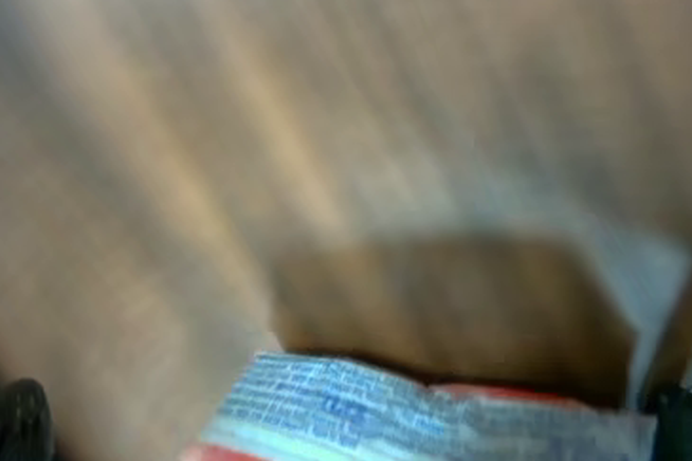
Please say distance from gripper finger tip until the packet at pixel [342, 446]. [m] 0.008
